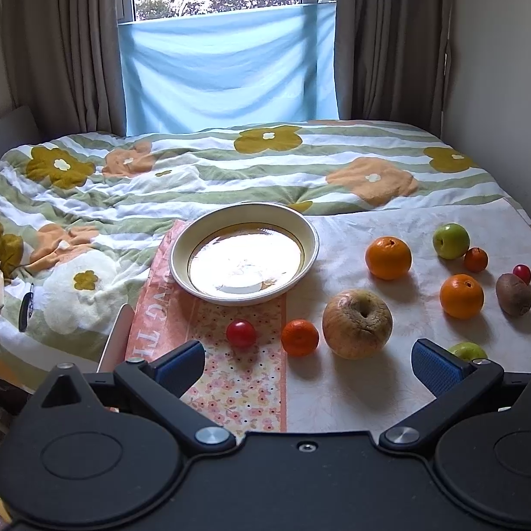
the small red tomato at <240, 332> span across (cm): 3
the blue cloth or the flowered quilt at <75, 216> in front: flowered quilt
